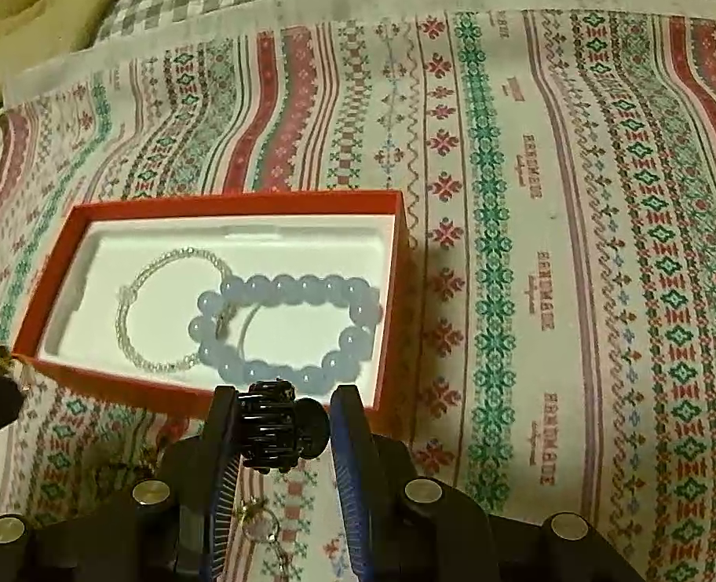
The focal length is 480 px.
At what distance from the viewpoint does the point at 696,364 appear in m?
0.182

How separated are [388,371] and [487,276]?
86 mm

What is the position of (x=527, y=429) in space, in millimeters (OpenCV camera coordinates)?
(72, 57, 189)

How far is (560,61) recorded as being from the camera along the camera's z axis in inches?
11.29

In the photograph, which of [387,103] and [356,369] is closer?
[356,369]

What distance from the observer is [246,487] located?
0.199 m

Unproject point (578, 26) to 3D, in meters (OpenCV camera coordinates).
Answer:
(0.157, -0.176, 0.271)

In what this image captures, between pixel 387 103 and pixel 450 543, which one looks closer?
pixel 450 543

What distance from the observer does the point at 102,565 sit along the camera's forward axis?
57 millimetres

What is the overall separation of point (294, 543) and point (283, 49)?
1.044 ft

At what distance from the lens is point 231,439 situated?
0.337 ft

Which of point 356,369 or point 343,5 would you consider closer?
point 356,369

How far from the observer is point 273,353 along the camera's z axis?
0.622 ft

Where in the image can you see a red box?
(200, 395)

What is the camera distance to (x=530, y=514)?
6.73 inches

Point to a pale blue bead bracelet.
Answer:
(286,329)

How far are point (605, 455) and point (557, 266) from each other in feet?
0.300

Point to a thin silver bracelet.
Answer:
(145, 310)

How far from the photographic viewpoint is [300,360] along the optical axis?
0.187m

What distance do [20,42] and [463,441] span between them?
0.581m
